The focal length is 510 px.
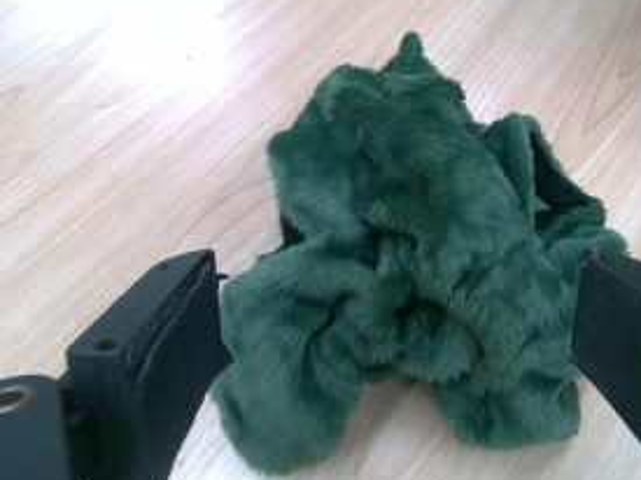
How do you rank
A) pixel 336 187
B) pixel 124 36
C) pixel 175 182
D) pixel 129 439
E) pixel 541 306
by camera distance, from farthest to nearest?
1. pixel 124 36
2. pixel 175 182
3. pixel 336 187
4. pixel 541 306
5. pixel 129 439

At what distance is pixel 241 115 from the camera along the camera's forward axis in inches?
10.89

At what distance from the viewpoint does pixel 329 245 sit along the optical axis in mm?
180

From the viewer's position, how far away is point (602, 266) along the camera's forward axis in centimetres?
8.6

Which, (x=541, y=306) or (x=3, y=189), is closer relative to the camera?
(x=541, y=306)

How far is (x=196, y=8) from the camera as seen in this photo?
321mm

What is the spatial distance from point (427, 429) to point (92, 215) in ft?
0.606

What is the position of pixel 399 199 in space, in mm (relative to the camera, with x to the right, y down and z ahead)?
(28, -14, 176)

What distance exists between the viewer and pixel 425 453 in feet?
0.628

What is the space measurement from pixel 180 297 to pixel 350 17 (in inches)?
10.75

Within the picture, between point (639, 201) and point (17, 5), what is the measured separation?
0.382m

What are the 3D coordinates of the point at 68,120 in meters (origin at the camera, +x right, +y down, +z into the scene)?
(-0.137, -0.065, 0.281)

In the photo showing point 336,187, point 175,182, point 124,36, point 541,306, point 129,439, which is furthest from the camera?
point 124,36

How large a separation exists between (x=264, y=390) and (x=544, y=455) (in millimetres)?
111

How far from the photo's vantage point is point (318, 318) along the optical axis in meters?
0.181

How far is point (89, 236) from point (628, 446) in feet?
0.820

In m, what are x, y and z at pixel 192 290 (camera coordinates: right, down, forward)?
(-0.021, 0.008, 0.085)

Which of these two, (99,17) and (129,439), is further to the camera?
(99,17)

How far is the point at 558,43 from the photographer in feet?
0.958

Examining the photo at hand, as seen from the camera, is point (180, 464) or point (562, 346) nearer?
point (562, 346)

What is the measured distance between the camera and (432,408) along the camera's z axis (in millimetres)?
199

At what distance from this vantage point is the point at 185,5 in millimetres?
322

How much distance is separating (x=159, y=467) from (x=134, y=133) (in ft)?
0.762
